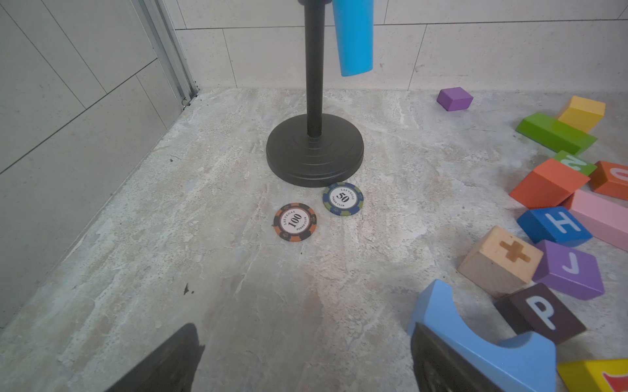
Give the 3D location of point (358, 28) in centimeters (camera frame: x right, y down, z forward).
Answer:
(3.3, -10.0, 13.2)

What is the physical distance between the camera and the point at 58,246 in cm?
21.5

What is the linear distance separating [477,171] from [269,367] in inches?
10.03

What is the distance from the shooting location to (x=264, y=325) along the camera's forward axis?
15.1 cm

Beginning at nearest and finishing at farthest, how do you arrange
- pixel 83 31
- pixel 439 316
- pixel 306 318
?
pixel 439 316 → pixel 306 318 → pixel 83 31

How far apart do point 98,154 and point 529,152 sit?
0.513 meters

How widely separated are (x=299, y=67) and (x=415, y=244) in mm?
311

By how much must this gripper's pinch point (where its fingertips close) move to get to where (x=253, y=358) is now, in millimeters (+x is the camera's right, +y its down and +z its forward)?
(-32, 40, 44)

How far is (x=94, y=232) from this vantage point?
207mm

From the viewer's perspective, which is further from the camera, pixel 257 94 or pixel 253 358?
pixel 257 94

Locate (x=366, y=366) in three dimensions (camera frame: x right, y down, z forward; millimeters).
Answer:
(38, 92, 134)

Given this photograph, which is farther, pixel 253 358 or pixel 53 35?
pixel 53 35

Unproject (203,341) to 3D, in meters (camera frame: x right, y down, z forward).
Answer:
(-0.067, 0.085, 0.146)

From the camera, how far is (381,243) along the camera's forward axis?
183mm

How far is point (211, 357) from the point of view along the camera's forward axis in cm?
14.1

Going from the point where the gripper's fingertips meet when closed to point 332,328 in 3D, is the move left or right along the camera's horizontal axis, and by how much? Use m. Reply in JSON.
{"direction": "right", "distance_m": 0.018}

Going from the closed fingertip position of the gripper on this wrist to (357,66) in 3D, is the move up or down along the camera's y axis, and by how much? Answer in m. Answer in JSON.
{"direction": "up", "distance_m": 0.136}

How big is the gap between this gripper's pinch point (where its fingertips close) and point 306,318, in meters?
0.061

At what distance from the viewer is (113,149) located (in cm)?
29.8

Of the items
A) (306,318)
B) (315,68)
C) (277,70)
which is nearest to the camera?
(306,318)

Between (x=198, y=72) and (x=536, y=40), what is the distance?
0.511 metres

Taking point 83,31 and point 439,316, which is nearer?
point 439,316

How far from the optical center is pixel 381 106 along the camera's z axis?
311 millimetres

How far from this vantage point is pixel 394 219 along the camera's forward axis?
0.197 m

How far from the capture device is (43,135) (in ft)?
0.755

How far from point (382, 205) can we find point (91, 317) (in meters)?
0.247
